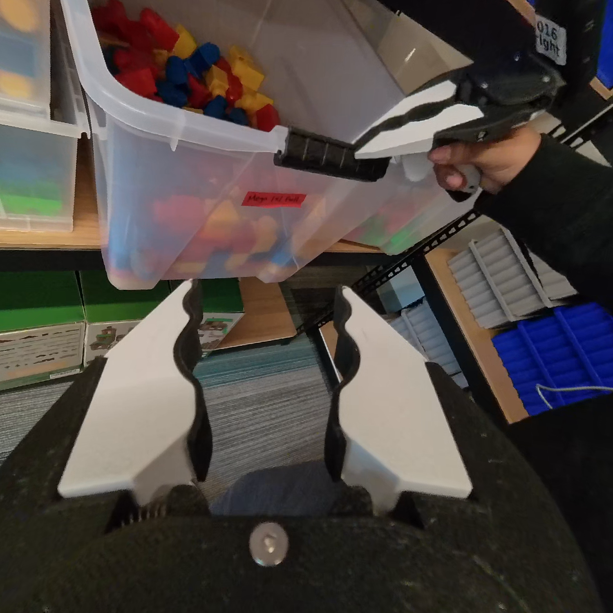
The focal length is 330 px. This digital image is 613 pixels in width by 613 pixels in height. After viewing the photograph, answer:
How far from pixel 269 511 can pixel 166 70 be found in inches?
29.01

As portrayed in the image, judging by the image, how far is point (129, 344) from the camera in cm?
9.2

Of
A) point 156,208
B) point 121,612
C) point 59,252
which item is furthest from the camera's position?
point 59,252

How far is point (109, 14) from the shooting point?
0.515 meters

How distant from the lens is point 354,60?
540mm

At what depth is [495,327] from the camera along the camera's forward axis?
1.104 m

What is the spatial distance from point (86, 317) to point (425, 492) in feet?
2.517

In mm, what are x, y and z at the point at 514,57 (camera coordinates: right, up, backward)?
(178, 217, -317)

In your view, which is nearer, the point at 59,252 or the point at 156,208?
the point at 156,208

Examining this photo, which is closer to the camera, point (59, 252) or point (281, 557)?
point (281, 557)

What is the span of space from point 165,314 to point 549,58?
37.4 centimetres

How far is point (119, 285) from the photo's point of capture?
17.35 inches

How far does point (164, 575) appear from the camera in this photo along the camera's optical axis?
43 millimetres

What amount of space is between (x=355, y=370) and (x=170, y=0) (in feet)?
2.495

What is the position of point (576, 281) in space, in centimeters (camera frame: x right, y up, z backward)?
(27.9, 2.4, -37.7)

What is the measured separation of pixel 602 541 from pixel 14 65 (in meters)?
0.514

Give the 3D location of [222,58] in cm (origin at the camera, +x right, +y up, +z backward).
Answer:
(-17.3, 49.3, -66.5)

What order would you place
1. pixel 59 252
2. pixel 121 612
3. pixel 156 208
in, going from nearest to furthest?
pixel 121 612 < pixel 156 208 < pixel 59 252

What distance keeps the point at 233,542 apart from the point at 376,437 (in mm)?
36

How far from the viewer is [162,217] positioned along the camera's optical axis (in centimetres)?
33.5

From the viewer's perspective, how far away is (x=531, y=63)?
308mm

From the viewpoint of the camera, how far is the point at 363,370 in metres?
0.090

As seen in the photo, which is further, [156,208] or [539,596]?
[156,208]
